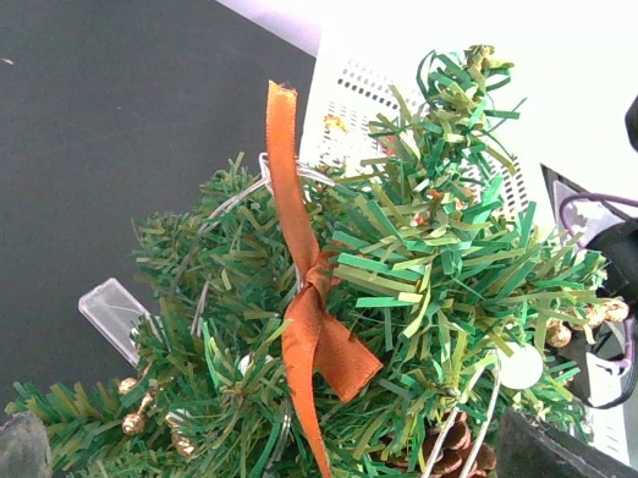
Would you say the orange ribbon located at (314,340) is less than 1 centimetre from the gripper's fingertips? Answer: No
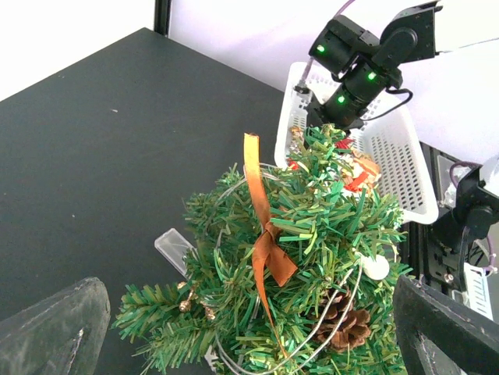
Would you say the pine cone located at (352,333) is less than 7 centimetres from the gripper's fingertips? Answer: No
